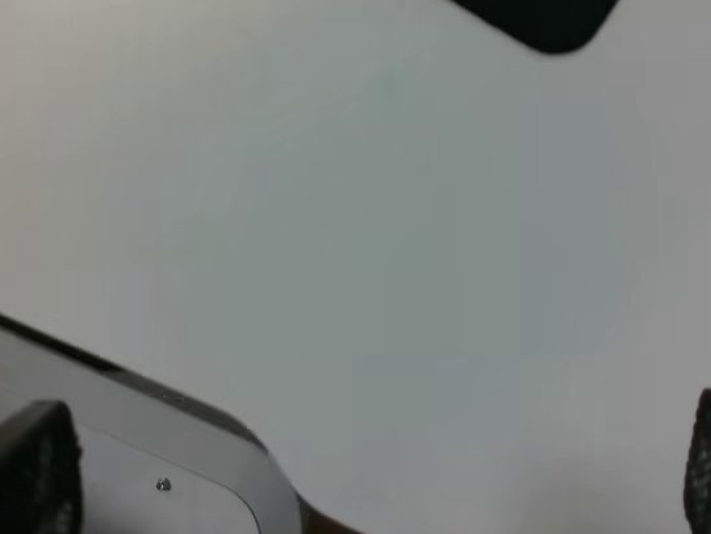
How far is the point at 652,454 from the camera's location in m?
0.338

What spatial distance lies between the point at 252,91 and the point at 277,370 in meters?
0.118

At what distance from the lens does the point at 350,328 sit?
340mm

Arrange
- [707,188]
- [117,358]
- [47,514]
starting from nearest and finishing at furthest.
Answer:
1. [47,514]
2. [707,188]
3. [117,358]

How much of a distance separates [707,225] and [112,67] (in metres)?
0.249

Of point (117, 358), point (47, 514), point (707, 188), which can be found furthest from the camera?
point (117, 358)

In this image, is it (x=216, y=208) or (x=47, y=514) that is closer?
(x=47, y=514)

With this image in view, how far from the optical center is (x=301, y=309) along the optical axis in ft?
1.118

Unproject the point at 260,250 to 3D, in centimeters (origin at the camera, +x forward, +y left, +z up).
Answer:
(33.8, 4.0, 0.7)

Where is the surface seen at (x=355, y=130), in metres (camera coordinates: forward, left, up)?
(0.326, 0.000, 0.056)

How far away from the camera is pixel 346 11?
31.9cm

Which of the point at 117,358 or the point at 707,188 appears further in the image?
the point at 117,358

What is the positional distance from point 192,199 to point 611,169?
0.564ft

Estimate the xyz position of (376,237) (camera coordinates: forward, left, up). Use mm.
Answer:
(333, -9, 12)

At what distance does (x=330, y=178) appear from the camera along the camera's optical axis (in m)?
0.331

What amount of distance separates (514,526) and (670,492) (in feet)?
0.218

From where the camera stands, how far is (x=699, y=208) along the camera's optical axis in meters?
0.319

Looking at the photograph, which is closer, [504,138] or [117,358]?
[504,138]

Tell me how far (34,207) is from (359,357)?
153mm

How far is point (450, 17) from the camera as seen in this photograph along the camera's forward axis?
315 mm

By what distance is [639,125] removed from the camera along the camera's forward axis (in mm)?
316

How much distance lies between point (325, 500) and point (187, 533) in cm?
6.3

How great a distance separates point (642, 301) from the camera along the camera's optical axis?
1.074 ft
